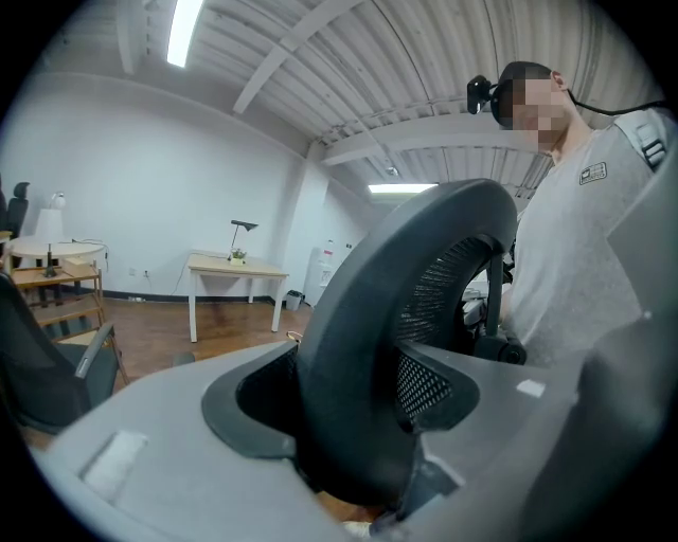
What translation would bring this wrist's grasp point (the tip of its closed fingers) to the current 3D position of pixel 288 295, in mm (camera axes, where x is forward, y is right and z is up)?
(2406, -866, -428)

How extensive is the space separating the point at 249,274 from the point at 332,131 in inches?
92.80

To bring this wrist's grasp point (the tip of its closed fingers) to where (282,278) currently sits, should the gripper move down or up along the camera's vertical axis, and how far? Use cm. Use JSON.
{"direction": "down", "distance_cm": 8.3}

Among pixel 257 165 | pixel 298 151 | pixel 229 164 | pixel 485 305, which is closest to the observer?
pixel 485 305

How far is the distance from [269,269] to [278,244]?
95.4cm

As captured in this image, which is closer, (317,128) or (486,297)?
(486,297)

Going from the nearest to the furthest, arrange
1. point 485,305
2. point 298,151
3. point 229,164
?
point 485,305 → point 229,164 → point 298,151

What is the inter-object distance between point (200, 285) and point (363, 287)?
256.0 centimetres

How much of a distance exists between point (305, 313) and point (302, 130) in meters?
3.028

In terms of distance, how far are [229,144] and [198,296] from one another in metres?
2.109

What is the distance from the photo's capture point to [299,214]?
2.457 meters

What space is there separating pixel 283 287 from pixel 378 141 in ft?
7.201

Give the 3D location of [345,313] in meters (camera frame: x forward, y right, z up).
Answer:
(0.066, 0.002, -0.020)

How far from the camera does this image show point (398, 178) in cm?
301.8

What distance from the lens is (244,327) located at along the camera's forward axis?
1634 mm

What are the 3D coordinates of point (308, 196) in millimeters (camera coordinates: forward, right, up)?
(2501, -538, 1166)

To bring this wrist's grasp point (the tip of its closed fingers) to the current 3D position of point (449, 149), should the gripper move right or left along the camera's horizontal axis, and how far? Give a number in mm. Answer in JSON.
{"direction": "right", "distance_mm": 1534}

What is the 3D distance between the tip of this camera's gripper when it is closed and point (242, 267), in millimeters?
1659

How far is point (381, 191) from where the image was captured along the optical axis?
2.549m

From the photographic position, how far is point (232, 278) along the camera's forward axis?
6.826 ft

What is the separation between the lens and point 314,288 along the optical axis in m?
2.939

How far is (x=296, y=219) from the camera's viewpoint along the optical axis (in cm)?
243.8

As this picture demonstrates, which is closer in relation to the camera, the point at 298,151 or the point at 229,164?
the point at 229,164

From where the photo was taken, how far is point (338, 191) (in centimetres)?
326.5

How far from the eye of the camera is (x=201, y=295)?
177.8 cm

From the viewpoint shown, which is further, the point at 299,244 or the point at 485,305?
the point at 299,244

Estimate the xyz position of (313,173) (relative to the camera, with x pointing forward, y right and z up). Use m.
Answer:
(2.436, -0.472, 1.567)
